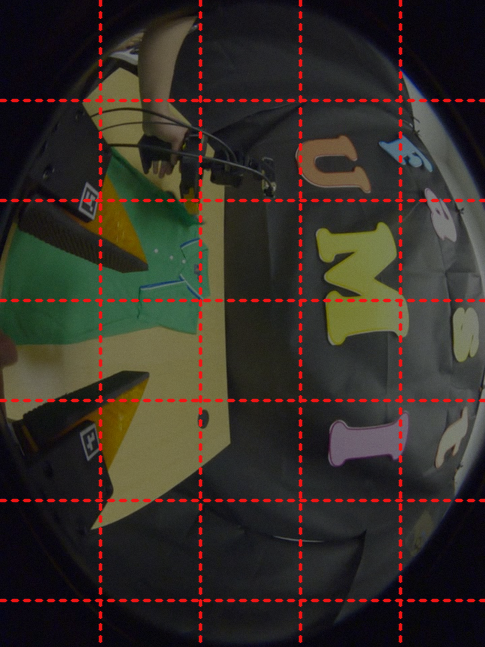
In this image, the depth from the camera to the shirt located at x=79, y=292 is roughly 242 millimeters.
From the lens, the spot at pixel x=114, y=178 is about 277 millimeters away.
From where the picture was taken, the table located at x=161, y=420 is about 401 millimeters away.
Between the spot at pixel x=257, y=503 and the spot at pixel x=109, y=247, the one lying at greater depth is the spot at pixel x=257, y=503.
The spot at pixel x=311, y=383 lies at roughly 548 millimeters from the camera.
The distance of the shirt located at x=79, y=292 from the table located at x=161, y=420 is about 317 millimeters.
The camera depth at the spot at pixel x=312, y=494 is 496 millimeters.
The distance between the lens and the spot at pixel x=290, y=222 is 607 millimeters.
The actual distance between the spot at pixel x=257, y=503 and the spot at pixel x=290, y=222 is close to 964 millimeters.
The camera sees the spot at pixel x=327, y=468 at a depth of 490 millimeters.
